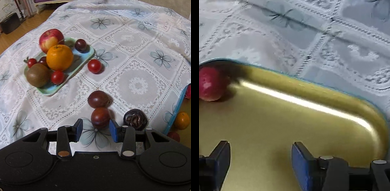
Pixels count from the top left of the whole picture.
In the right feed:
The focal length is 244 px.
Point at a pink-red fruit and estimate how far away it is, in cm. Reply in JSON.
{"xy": [209, 88], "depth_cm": 24.2}
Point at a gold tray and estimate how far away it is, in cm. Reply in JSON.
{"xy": [289, 121], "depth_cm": 23.7}
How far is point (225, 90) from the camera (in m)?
0.255
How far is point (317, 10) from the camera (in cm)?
34.6
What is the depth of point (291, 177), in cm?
20.6
